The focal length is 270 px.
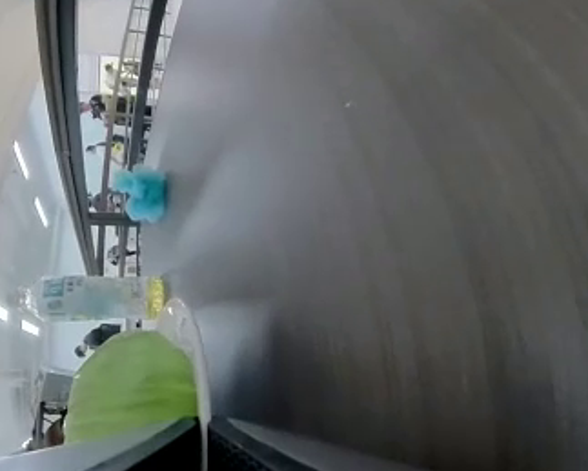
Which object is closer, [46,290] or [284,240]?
[284,240]

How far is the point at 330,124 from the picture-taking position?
0.275 ft

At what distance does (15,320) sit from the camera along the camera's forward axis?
2.513 meters

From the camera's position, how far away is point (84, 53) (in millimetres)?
3257

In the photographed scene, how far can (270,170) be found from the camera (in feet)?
0.368

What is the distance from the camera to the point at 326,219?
8.2cm

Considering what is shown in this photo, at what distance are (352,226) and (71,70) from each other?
698 millimetres

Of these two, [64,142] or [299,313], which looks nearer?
[299,313]

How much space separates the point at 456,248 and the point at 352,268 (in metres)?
0.026

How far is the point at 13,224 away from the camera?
2616mm

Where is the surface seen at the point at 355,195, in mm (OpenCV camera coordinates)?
(16, -10, 73)

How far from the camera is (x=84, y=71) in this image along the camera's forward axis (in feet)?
10.881

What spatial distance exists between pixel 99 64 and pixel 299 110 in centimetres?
521.2

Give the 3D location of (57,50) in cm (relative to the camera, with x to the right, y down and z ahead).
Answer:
(-42.6, -40.7, 38.1)

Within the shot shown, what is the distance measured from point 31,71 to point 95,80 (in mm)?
1092

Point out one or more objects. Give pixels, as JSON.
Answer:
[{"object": "cabbage", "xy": [131, 382]}]

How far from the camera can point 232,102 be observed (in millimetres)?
153

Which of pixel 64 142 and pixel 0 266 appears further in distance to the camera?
pixel 0 266
